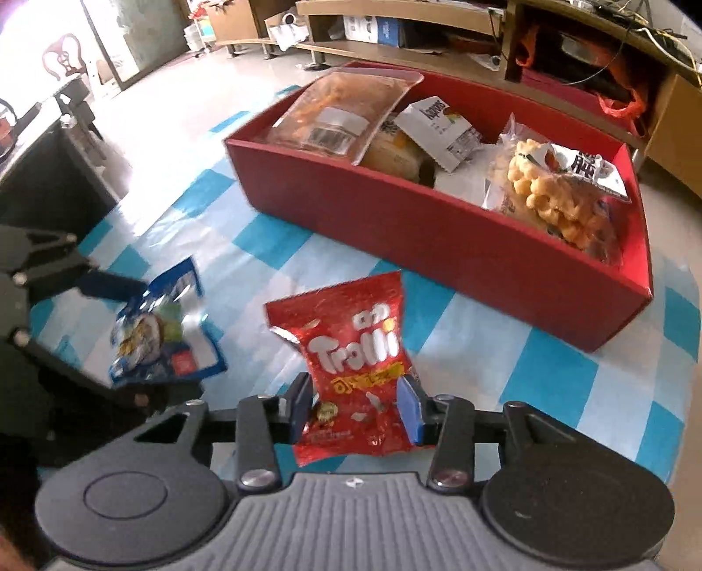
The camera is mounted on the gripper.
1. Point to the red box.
438,229
